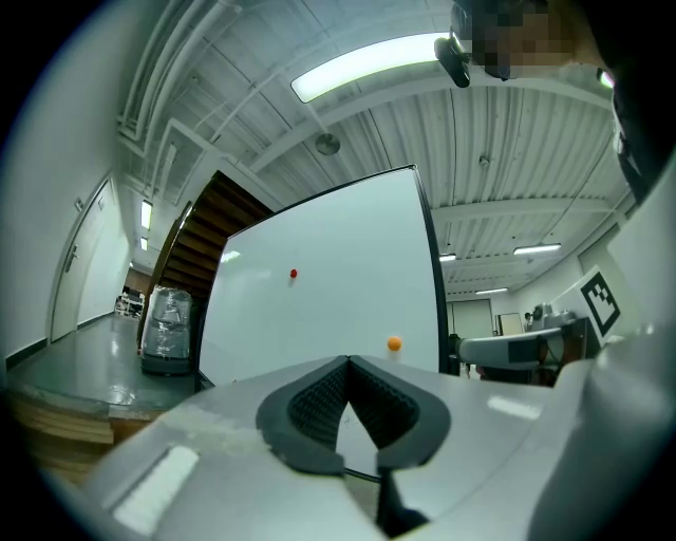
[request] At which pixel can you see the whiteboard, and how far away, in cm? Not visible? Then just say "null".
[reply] (327, 284), 45.7cm
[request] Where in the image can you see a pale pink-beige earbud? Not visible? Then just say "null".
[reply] null
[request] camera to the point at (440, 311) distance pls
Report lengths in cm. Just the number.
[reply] 30.4
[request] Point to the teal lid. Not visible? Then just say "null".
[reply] null
